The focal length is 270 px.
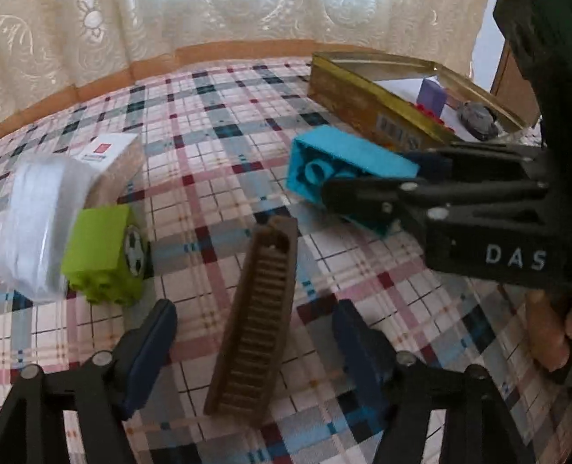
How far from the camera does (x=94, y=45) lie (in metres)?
0.218

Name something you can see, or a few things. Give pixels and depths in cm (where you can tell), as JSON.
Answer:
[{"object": "small white-topped box", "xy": [114, 154], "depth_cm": 15.1}, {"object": "green block", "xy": [104, 253], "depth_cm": 9.8}, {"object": "brown brush", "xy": [257, 322], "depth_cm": 10.7}, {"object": "checked tabletop", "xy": [195, 145], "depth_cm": 19.9}, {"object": "crumpled clear plastic bag", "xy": [30, 223]}]

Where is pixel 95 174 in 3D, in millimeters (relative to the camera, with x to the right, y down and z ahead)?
(-117, -37, 136)

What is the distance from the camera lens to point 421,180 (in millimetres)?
103

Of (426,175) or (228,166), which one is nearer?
(426,175)

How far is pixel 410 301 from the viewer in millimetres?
132

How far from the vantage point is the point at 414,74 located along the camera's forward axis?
1.165 ft

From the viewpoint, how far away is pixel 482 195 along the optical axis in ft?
0.254

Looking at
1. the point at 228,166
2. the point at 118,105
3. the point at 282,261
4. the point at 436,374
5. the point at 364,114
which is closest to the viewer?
the point at 436,374

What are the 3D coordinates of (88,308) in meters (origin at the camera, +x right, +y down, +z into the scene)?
(-0.102, 0.040, 0.110)

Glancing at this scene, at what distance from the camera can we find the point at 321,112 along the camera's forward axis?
0.840ft

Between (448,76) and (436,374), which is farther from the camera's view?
(448,76)

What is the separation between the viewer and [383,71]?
0.321m

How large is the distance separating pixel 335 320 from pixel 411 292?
0.181 feet

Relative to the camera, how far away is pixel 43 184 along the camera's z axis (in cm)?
9.7

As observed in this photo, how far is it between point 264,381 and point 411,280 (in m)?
0.097

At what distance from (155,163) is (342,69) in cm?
18.5

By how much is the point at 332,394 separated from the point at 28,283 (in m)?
0.162
